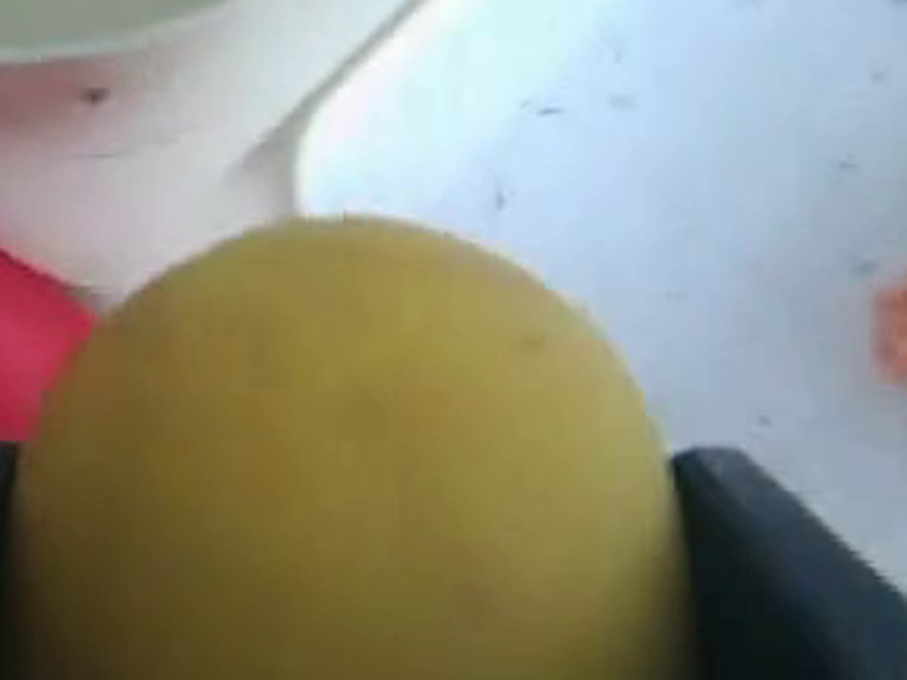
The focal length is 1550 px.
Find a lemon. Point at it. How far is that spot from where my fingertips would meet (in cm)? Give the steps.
Where the fingertips would meet: pixel (329, 539), depth ≈ 12.0 cm
Lemon: pixel (347, 565), depth ≈ 9.4 cm
Ahead = object depth - fingertip depth = 9.4 - 12.0 = -2.6 cm
Right of the fingertips ≈ 0.1 cm
Down from the fingertips ≈ -0.5 cm
Straight-line distance = √(ahead² + right² + down²) = √((-2.6)² + 0.1² + (-0.5)²) = 2.6 cm
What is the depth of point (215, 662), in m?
0.093
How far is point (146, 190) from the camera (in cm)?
22.8
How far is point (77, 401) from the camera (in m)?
0.109
